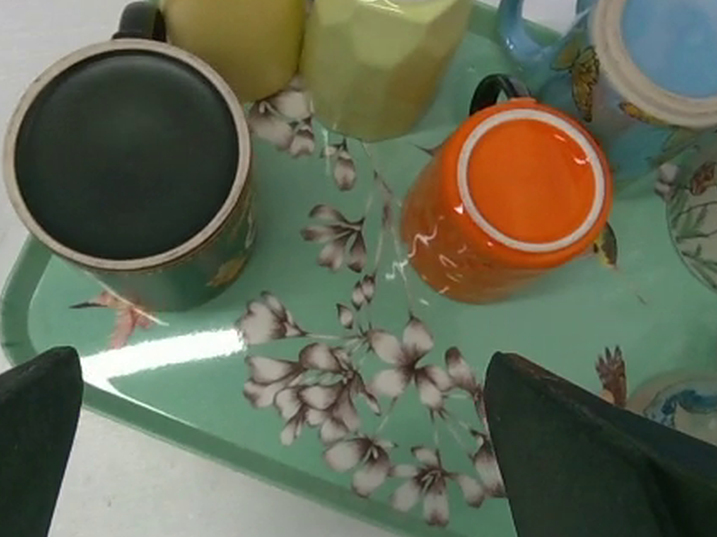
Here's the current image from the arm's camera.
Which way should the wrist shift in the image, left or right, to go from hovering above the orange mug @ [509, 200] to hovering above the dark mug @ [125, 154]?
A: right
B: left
B
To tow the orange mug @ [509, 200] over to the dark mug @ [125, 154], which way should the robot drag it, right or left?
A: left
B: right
A
